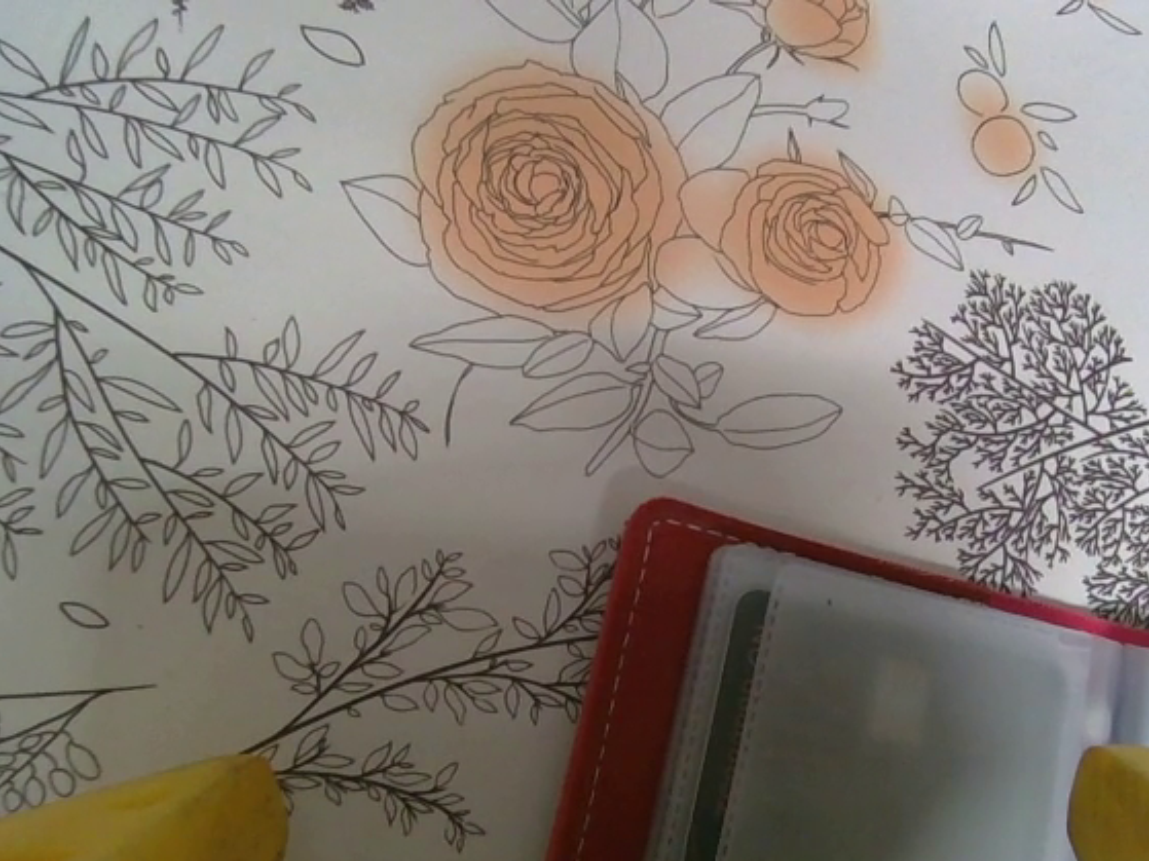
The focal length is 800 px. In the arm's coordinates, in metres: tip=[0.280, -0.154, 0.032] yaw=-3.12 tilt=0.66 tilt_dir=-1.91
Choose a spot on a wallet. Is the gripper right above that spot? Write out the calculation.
Wallet: pixel (831, 740)
Going straight down, the gripper lands at: (642, 762)
Gap right in the picture ≈ 0.029 m
Gap up in the picture ≈ 0.001 m
Picture right, in the arm's axes = (cos(yaw), sin(yaw)) = (cos(-3.12), sin(-3.12)) = (-1.000, -0.022)
Picture up, in the arm's axes = (-sin(yaw), cos(yaw)) = (0.022, -1.000)
Move = gap right · picture right + gap up · picture up = 0.029 · (-1.000, -0.022) + 0.001 · (0.022, -1.000) = (-0.029, -0.002) m
Goal = tip + move = (0.280, -0.154) + (-0.029, -0.002) = (0.251, -0.156) m
Distance to move = √((-0.029)² + (-0.002)²) = 0.029 m
Lined up (within 0.02 m)? 0.029 ≥ 0.02, so no
